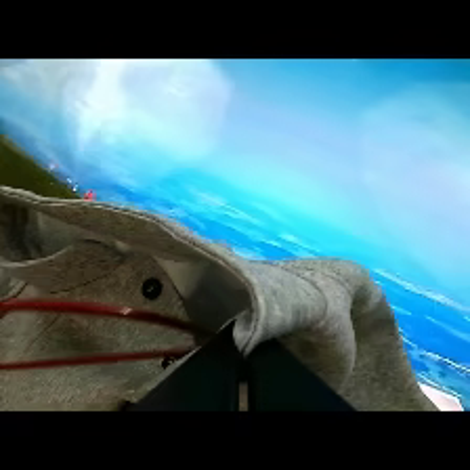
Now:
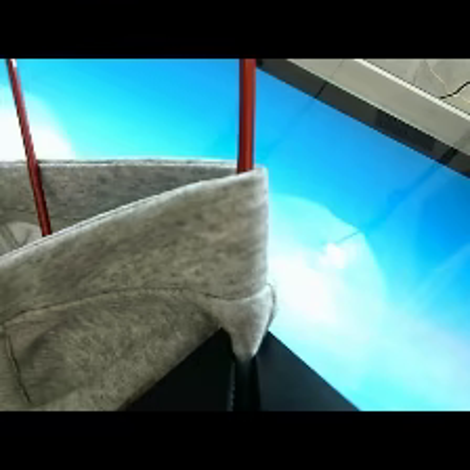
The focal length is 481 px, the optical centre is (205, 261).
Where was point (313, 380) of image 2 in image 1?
on the gripper
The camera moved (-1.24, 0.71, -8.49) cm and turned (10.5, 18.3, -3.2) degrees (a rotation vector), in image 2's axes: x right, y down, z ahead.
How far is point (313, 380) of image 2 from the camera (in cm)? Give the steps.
Same point in image 1: it moves with the camera, so can't triangulate
Estimated depth ≈ 11.9 cm
